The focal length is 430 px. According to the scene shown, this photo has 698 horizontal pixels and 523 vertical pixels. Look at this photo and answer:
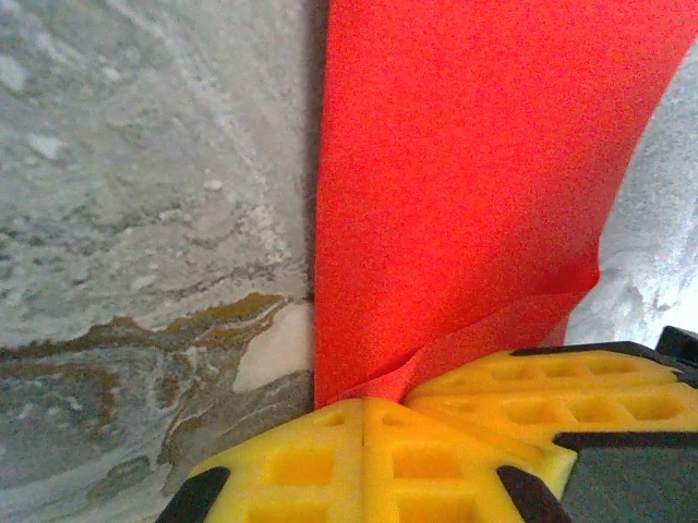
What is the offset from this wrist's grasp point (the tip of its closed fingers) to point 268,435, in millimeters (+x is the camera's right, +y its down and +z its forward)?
(-16, -5, -20)

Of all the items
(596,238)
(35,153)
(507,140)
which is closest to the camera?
(35,153)

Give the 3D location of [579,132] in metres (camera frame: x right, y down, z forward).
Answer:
(0.050, -0.029, 0.094)

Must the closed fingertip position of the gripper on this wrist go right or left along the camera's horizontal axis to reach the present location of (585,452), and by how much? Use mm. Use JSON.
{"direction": "right", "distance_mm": 39}

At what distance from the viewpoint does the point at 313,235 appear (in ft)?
0.22

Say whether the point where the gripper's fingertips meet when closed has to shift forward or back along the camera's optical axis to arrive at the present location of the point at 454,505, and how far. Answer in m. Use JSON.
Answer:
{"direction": "back", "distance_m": 0.035}

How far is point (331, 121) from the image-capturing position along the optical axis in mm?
59

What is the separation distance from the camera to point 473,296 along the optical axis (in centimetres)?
10.3

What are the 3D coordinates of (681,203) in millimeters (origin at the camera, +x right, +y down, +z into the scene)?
(119, -22, 155)

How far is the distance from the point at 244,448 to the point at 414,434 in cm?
2.8

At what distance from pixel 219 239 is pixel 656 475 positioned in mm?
80

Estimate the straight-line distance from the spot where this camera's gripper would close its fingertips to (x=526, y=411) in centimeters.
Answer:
3.7

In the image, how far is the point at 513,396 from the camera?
9.5 centimetres

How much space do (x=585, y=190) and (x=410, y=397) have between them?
0.07 m

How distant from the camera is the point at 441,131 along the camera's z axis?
0.07 m

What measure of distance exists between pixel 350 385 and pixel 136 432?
1.57 inches

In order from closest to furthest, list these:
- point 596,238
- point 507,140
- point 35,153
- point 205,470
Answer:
point 35,153, point 205,470, point 507,140, point 596,238

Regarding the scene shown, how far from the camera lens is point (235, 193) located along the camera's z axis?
0.06m

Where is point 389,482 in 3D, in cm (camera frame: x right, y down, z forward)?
(0.5, 3.1, 5.9)

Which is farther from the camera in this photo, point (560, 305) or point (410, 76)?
point (560, 305)

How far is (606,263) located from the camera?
14.1 cm

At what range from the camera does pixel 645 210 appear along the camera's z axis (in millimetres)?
138

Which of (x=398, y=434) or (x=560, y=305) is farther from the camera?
(x=560, y=305)

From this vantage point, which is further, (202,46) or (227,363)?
(227,363)

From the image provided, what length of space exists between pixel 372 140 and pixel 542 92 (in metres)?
0.04

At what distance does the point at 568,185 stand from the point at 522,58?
0.04 metres

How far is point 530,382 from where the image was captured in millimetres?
101
